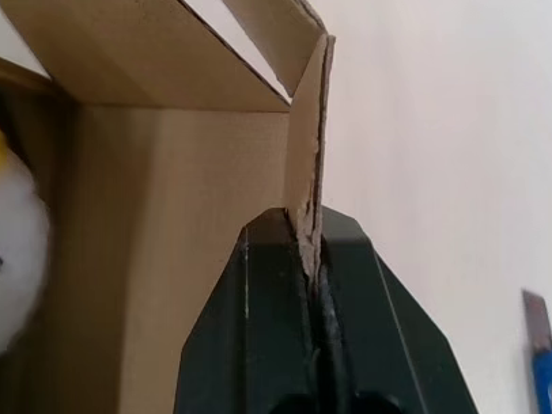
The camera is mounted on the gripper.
<question>I need the depth offset of the point at (226, 151) relative to the point at (347, 236), please. Reply in plain English.</question>
<answer>From the camera, the point at (226, 151) is more distant than the point at (347, 236) by 6.8 centimetres.</answer>
<question>I need the depth offset of the point at (67, 88) relative to the point at (351, 261), please. Reply in plain English.</question>
<answer>From the camera, the point at (67, 88) is more distant than the point at (351, 261) by 8.4 centimetres.</answer>
<question>I need the depth offset of the point at (139, 160) relative to the point at (310, 337), please. Reply in plain English.</question>
<answer>From the camera, the point at (139, 160) is more distant than the point at (310, 337) by 8.7 centimetres.</answer>
<question>Could you work out the distance between the point at (351, 261) and the point at (67, 88)? Reply in plain English.</question>
<answer>The point at (351, 261) and the point at (67, 88) are 11.7 centimetres apart.</answer>
